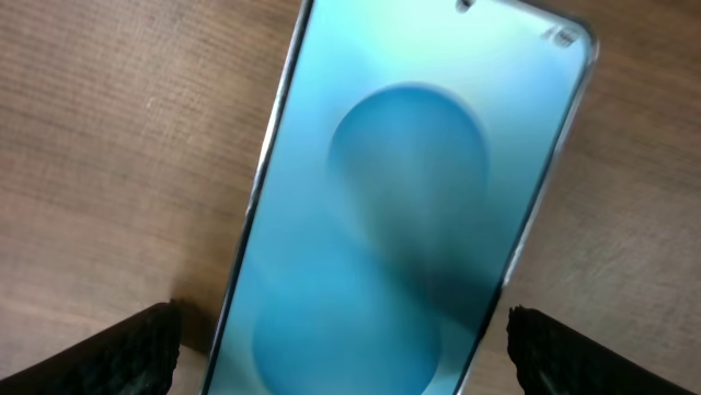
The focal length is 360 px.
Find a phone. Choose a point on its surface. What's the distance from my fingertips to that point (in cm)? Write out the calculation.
Where the fingertips would meet: at (347, 324), depth ≈ 9.5 cm
Phone: at (429, 92), depth ≈ 8.5 cm
Ahead = object depth - fingertip depth = 8.5 - 9.5 = -1.0 cm
Right of the fingertips ≈ 2.0 cm
Down from the fingertips ≈ -5.9 cm
Straight-line distance = sqrt(ahead^2 + right^2 + down^2) = sqrt((-1.0)^2 + 2.0^2 + (-5.9)^2) = 6.3 cm
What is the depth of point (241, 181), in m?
0.094
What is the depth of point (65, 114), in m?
0.088
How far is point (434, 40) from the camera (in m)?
0.083
